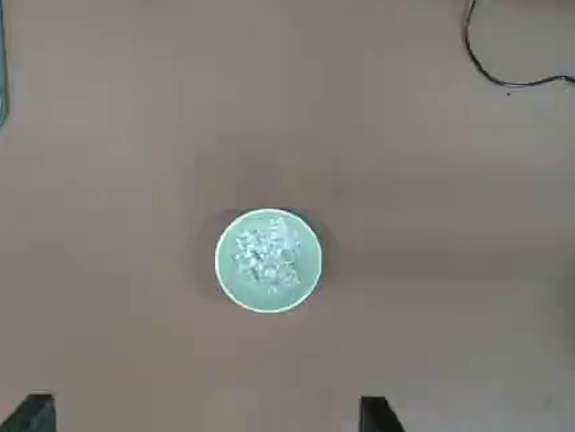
From the viewpoint of this photo, the point at [393, 285] is 65.2 centimetres away.
The 3D distance between the point at [223, 192] and the point at [426, 235] comes to 25.3 centimetres.
A straight line from the point at [183, 13] to the point at [312, 21] would be 14.6 centimetres long.
The point at [183, 13] is at a depth of 58.4 centimetres.
